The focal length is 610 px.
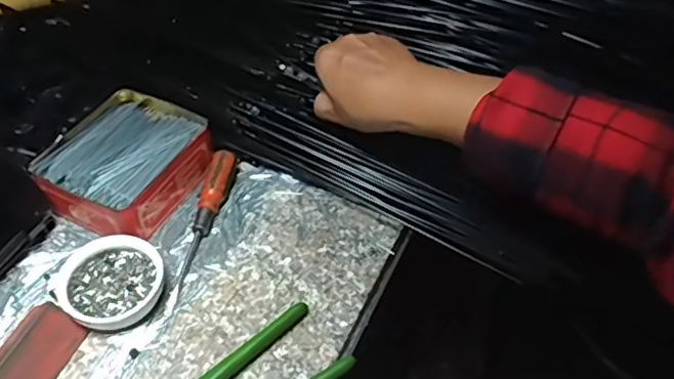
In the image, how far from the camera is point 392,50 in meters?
0.472

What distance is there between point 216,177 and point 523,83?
26.0 centimetres

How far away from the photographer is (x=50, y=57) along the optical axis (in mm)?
592

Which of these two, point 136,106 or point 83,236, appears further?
point 136,106

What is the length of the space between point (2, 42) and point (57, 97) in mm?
102

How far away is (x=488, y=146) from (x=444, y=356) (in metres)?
0.641

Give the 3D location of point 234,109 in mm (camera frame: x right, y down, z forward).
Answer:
(-94, -74, 556)

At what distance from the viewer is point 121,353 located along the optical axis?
0.428 metres

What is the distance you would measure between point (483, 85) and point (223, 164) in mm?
230

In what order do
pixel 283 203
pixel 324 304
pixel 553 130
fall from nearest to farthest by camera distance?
1. pixel 553 130
2. pixel 324 304
3. pixel 283 203

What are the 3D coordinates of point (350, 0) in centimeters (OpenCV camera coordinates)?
(1.3, -18.1, 58.1)

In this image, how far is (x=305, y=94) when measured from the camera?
1.825ft

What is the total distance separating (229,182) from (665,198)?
0.338 m

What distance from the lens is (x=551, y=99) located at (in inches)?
15.58

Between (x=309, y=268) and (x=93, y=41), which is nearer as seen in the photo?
(x=309, y=268)

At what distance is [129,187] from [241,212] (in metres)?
0.093

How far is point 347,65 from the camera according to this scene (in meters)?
0.475

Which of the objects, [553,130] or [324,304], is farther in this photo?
[324,304]

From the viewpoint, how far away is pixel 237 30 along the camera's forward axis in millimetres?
582

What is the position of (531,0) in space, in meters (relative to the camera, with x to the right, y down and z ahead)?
(0.170, -0.166, 0.533)

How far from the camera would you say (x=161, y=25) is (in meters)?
0.598

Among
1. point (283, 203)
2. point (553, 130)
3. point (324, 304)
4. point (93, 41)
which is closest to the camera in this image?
point (553, 130)

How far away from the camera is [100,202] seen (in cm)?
47.5
